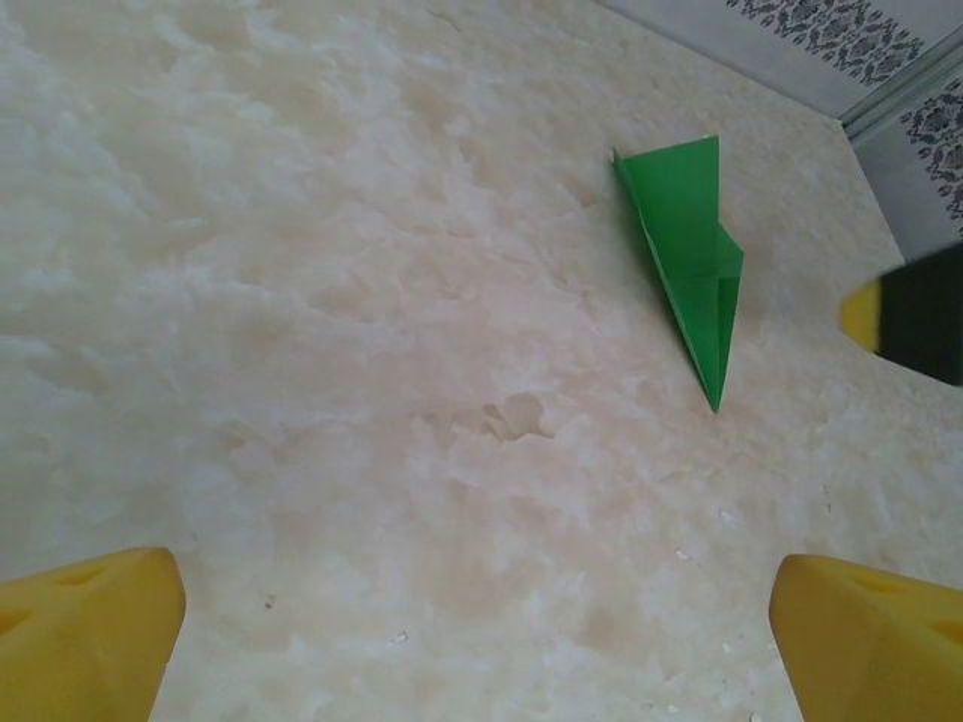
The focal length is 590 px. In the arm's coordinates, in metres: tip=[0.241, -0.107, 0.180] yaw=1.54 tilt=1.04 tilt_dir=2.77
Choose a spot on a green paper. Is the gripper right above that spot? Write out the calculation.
Green paper: pixel (670, 184)
Going straight down, the gripper lands at: (253, 639)
Error right in the picture ≈ 0.231 m
Error up in the picture ≈ 0.308 m
Picture right, in the arm's axes = (cos(yaw), sin(yaw)) = (cos(1.54), sin(1.54)) = (0.031, 1.000)
Picture up, in the arm's axes = (-sin(yaw), cos(yaw)) = (-1.000, 0.031)
Move = error right · picture right + error up · picture up = 0.231 · (0.031, 1.000) + 0.308 · (-1.000, 0.031) = (-0.301, 0.241) m
New position = tip + move = (0.241, -0.107) + (-0.301, 0.241) = (-0.060, 0.134) m
Length of the move = √((-0.301)² + 0.241²) = 0.386 m
Lined up (within 0.02 m)? 0.386 ≥ 0.02, so no
